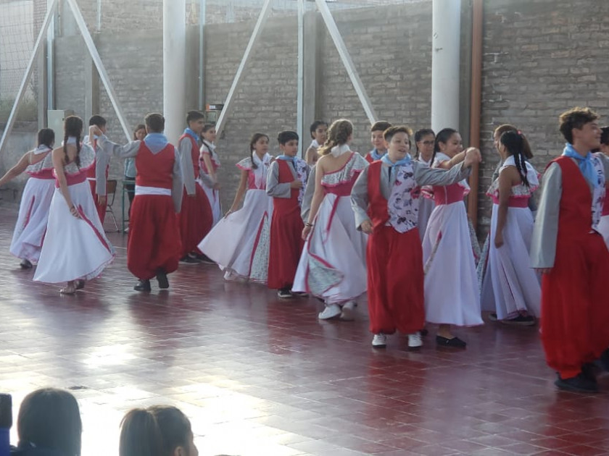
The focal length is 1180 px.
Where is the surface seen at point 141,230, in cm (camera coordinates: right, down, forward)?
(-159, 2, 1153)

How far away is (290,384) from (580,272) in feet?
6.30

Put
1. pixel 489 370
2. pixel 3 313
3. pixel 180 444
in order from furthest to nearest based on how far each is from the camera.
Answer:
pixel 3 313 → pixel 489 370 → pixel 180 444

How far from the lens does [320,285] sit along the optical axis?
10195 mm

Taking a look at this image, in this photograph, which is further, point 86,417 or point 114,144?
point 114,144

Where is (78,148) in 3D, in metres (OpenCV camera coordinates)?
(-2.20, -0.77, 11.53)

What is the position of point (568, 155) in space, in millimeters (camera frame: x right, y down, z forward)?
(1622, -443, 7175)

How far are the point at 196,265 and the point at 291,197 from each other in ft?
10.2

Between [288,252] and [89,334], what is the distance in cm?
280

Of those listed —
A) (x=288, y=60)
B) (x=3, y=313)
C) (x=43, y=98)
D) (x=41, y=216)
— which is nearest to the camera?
(x=3, y=313)

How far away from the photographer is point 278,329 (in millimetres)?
9534

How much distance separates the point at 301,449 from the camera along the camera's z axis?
19.1ft

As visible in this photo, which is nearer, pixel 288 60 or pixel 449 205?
pixel 449 205

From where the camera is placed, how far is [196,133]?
545 inches

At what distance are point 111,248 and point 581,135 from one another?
585cm

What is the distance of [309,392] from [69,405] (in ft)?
12.0

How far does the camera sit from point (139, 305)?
428 inches

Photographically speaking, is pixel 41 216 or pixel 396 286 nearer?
pixel 396 286

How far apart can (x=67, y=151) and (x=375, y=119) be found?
4.62 metres

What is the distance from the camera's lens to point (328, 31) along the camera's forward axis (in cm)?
1689

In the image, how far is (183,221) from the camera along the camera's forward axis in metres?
14.4

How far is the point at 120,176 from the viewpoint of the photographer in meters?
21.4

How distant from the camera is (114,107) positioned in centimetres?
1946
